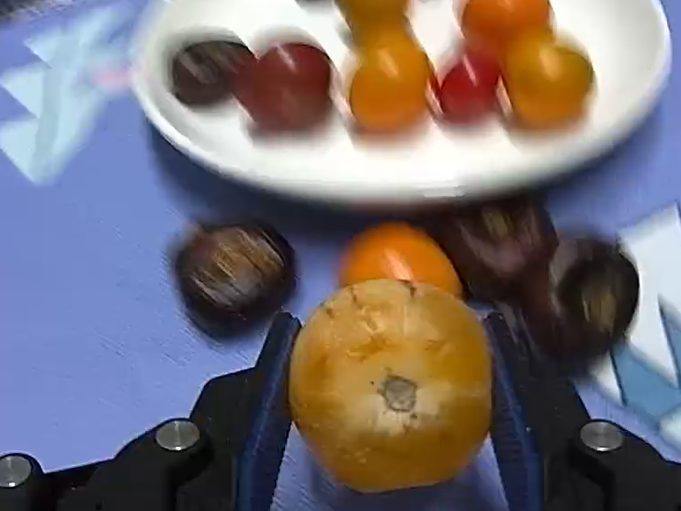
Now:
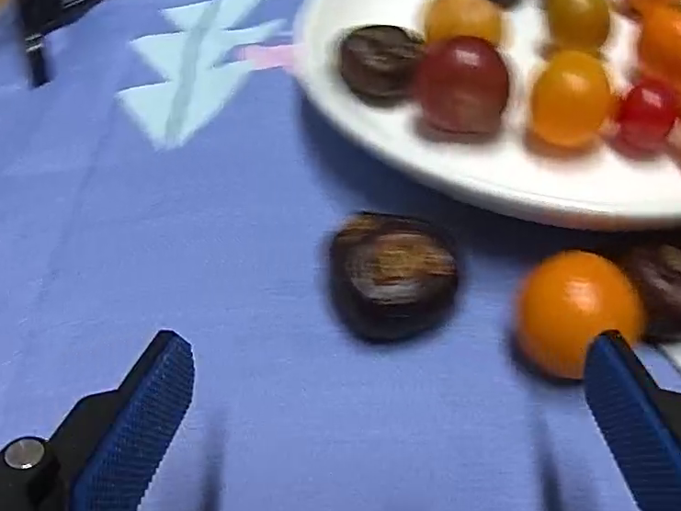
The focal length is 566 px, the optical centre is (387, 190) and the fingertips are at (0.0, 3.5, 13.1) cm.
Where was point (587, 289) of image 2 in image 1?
[397, 268]
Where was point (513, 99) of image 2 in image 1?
[334, 91]
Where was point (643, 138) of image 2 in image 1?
[465, 111]
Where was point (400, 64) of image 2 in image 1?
[225, 76]
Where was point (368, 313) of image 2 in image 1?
[209, 315]
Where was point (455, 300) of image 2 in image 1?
[290, 291]
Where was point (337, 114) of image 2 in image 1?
[169, 131]
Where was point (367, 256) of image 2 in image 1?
[206, 262]
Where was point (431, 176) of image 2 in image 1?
[254, 179]
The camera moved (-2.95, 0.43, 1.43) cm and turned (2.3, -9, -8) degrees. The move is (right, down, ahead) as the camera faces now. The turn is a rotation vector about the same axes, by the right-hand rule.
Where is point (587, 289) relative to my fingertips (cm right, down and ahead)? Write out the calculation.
Match in image 1: (397, 268)
Lens distortion: too large to triangulate
Depth ≈ 14.5 cm
Right of the camera ≈ 5.4 cm
Down from the camera ≈ 2.7 cm
From the fingertips = (right, down, depth) − fingertips = (5.4, 2.7, 14.5) − (0.0, 3.5, 13.1) = (5.4, -0.8, 1.4) cm
Between the fingers? no
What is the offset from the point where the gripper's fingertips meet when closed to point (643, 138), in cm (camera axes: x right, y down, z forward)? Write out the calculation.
Match in image 1: (465, 111)
Lens distortion: too large to triangulate
Depth ≈ 19.7 cm
Right of the camera ≈ 9.6 cm
Down from the camera ≈ -1.9 cm
From the fingertips = (right, down, depth) − fingertips = (9.6, -1.9, 19.7) − (0.0, 3.5, 13.1) = (9.6, -5.4, 6.6) cm
Between the fingers? no
